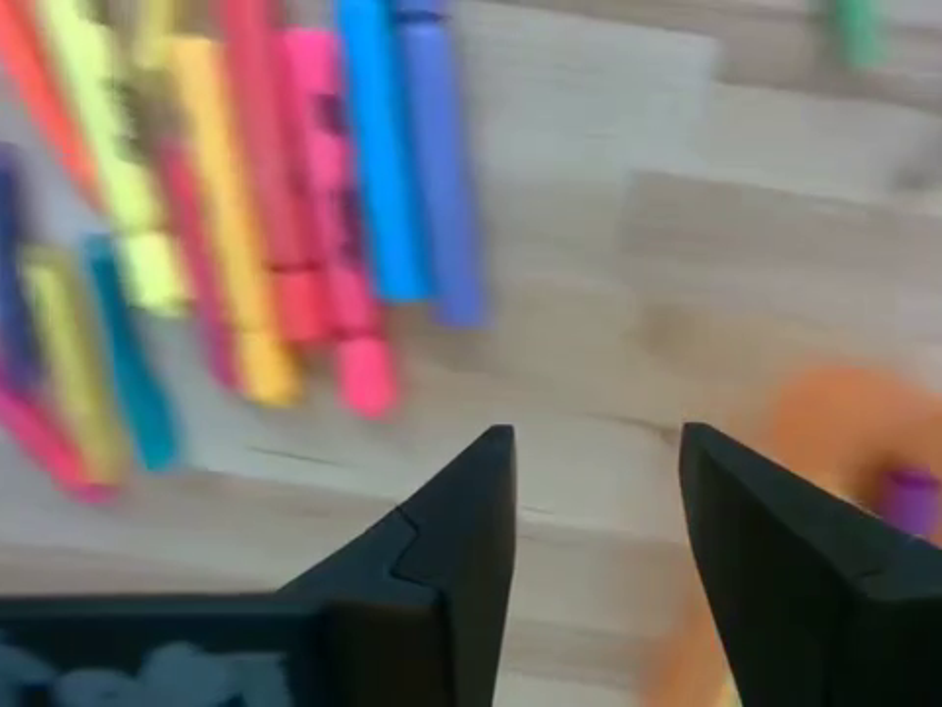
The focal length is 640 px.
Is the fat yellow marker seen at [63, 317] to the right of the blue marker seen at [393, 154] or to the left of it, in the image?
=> left
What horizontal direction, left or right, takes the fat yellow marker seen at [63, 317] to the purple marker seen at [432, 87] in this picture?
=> right
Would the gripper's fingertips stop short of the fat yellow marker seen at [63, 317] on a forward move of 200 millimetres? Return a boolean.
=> false
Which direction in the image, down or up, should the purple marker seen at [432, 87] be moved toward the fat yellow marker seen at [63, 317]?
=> down
